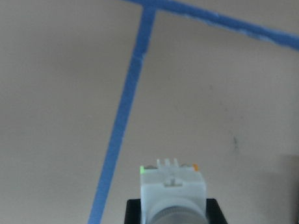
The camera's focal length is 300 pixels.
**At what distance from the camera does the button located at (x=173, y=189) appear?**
The button located at (x=173, y=189) lies at roughly 5.6 in from the camera.

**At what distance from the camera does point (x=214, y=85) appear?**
Point (x=214, y=85) lies at roughly 9.0 in from the camera.

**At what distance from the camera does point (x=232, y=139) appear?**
Point (x=232, y=139) lies at roughly 9.3 in from the camera.

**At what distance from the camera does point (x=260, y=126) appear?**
Point (x=260, y=126) lies at roughly 9.2 in from the camera.

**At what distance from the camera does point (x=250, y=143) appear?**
Point (x=250, y=143) lies at roughly 9.3 in from the camera.

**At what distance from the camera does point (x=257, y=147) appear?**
Point (x=257, y=147) lies at roughly 9.3 in from the camera.

